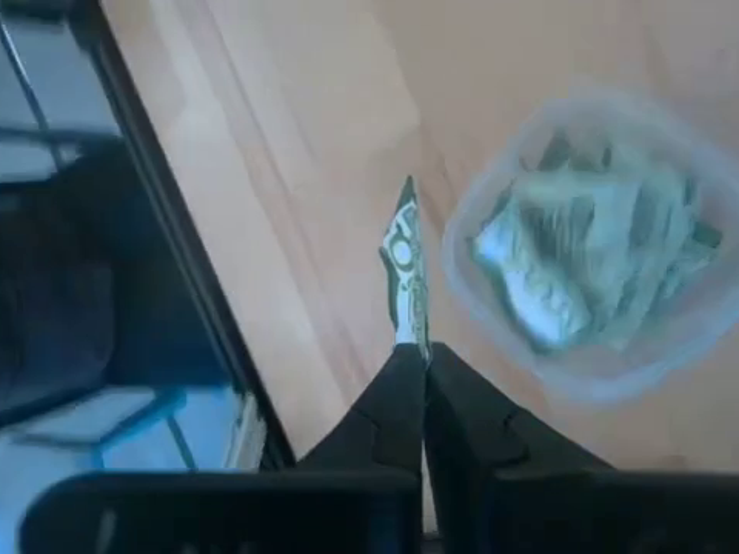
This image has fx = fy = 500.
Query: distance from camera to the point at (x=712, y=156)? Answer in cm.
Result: 17 cm
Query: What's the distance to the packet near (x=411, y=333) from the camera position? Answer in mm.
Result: 101 mm
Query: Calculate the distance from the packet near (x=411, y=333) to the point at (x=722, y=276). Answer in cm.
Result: 14 cm
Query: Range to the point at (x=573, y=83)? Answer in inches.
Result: 8 in
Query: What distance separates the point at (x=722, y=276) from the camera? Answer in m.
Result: 0.18 m
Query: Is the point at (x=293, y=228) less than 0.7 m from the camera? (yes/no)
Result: yes
